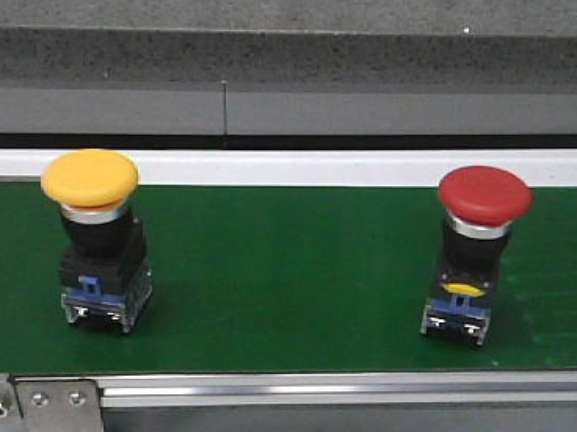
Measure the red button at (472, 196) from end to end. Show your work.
Physical size ~ 3.7 cm
Endpoints: (439, 196), (530, 196)
Apparent size = 530 - 439 = 91 px
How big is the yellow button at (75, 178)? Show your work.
Physical size ~ 3.8 cm
Endpoints: (41, 178), (138, 178)
Apparent size = 138 - 41 = 97 px
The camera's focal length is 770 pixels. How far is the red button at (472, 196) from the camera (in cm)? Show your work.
Depth = focal length * physical size / apparent size = 770 * 3.7 / 91 = 31.3 cm
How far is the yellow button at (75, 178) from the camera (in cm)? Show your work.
Depth = focal length * physical size / apparent size = 770 * 3.8 / 97 = 30.2 cm
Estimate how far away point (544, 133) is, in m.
0.628
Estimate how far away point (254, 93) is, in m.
0.584
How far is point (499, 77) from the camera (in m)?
0.582
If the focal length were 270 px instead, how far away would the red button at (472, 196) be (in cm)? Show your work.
Depth = focal length * physical size / apparent size = 270 * 3.7 / 91 = 11.0 cm
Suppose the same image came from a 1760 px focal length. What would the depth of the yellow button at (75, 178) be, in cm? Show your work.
Depth = focal length * physical size / apparent size = 1760 * 3.8 / 97 = 68.9 cm
